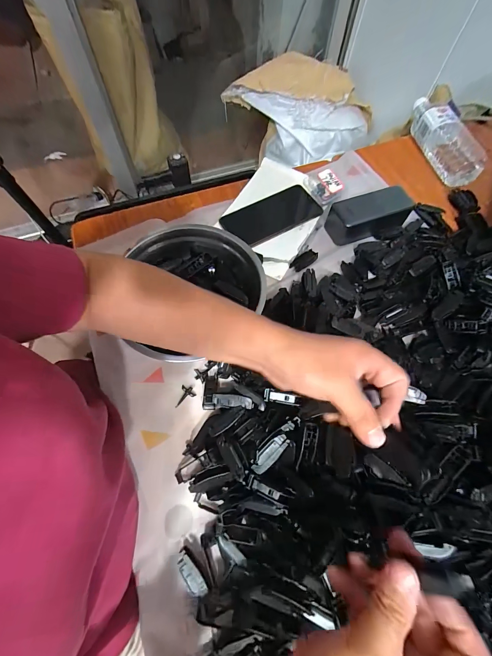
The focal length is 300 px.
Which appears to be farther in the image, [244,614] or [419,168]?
[419,168]

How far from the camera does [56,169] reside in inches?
55.10

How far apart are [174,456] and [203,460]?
1.39 inches

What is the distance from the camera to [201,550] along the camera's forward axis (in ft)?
1.047

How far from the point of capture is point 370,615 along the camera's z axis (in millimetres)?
163

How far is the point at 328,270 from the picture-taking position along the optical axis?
46.3cm

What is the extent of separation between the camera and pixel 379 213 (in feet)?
1.484

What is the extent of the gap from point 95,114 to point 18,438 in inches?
51.20

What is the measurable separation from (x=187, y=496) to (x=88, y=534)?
14.7 centimetres

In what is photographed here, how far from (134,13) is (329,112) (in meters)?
0.680

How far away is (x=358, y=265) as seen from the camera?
466 millimetres

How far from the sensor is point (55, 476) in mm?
194

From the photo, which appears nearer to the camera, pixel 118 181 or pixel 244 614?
pixel 244 614

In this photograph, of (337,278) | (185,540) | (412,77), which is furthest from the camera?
(412,77)

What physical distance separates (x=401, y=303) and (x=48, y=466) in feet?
1.430

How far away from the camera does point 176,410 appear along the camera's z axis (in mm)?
376

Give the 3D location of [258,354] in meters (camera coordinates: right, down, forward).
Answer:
(0.010, 0.021, 0.240)

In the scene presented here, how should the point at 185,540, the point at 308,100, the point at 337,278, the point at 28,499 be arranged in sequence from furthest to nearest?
the point at 308,100 > the point at 337,278 > the point at 185,540 > the point at 28,499

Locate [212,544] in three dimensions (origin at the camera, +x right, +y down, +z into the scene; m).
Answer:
(-0.036, 0.234, 0.320)

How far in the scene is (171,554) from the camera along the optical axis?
0.316 m

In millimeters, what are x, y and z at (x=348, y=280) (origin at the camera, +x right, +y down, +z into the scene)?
(154, -72, 443)

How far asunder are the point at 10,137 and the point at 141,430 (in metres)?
1.789

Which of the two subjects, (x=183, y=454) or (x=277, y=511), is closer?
(x=277, y=511)
